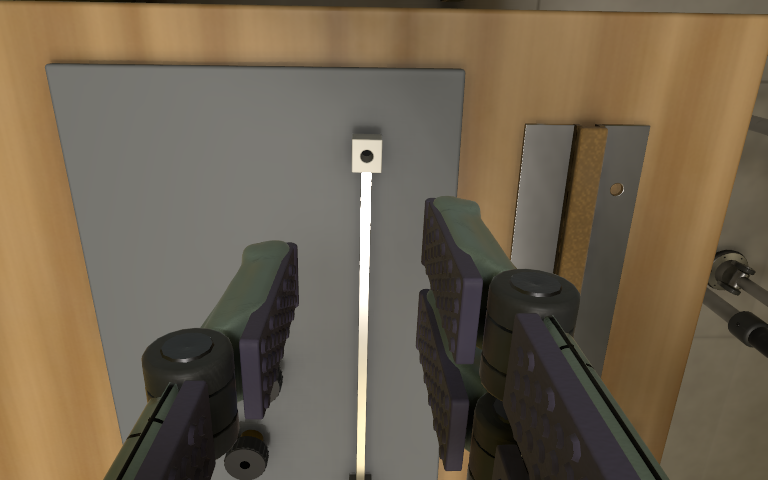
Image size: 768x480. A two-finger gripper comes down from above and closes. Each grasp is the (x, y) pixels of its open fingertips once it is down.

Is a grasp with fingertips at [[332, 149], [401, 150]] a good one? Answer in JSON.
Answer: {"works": true}

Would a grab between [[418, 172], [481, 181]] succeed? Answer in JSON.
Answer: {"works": false, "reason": "misses"}

